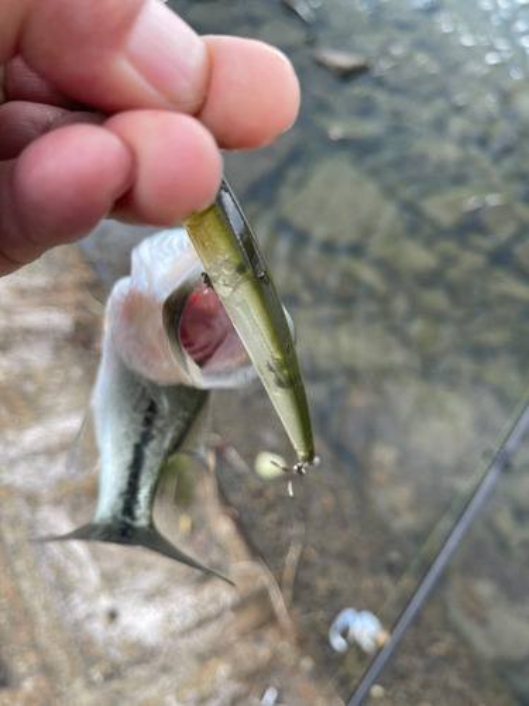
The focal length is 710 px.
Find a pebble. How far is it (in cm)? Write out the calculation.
Position in the image: (342, 62)
Endpoints: (313, 55), (368, 68)
Apparent size = √((368 - 313)² + (68 - 55)²) = 57 px
Physical size ≈ 11.0 cm
Distance = focal length · physical size / apparent size = 710 · 11.0 / 57 = 137.0 cm
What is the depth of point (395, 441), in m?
1.117
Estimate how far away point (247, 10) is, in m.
1.483
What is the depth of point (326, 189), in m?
1.271
